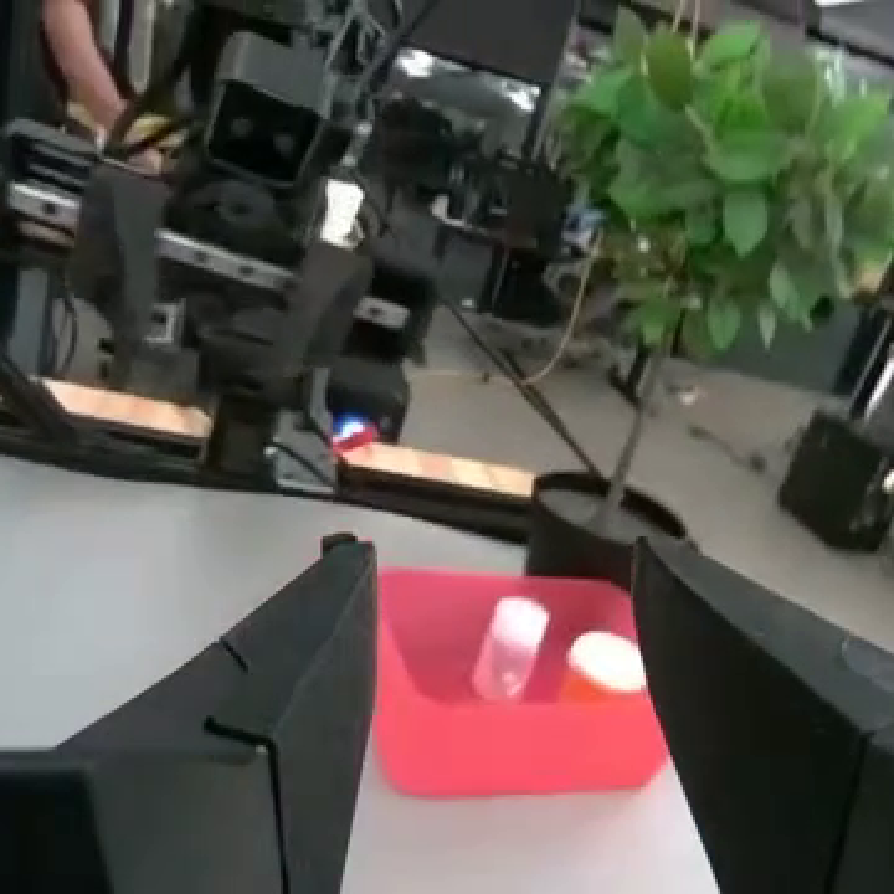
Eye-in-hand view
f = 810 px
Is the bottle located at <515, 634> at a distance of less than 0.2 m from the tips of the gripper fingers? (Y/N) N
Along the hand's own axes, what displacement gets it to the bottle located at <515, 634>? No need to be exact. Right: 0.03 m, then down: 0.22 m, then forward: 0.31 m
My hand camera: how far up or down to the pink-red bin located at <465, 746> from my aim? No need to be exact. Down: 0.23 m
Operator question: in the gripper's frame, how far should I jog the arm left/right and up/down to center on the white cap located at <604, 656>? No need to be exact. Right: 0.08 m, then down: 0.22 m
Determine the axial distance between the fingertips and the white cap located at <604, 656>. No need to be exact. 0.29 m
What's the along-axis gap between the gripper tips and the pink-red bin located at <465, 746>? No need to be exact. 0.23 m
